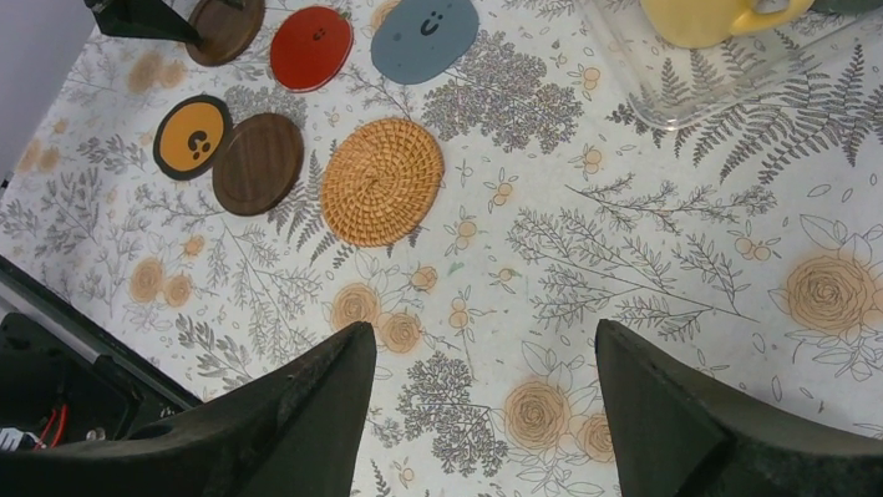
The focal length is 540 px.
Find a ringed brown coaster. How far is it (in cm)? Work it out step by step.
Pixel: (384, 171)
Edge pixels: (351, 242), (411, 122)
Apparent size = √((411 - 351)² + (242 - 122)²) = 134 px
Physical size ≈ 9.8 cm
Distance = focal length × physical size / apparent size = 540 × 9.8 / 134 = 39.5 cm
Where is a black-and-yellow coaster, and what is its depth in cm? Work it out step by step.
Pixel: (197, 123)
Edge pixels: (168, 175), (212, 96)
Apparent size = √((212 - 168)² + (175 - 96)²) = 90 px
Physical size ≈ 8.1 cm
Distance = focal length × physical size / apparent size = 540 × 8.1 / 90 = 48.6 cm
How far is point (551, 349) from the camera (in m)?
0.33
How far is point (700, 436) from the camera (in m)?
0.08
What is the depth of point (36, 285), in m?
0.51
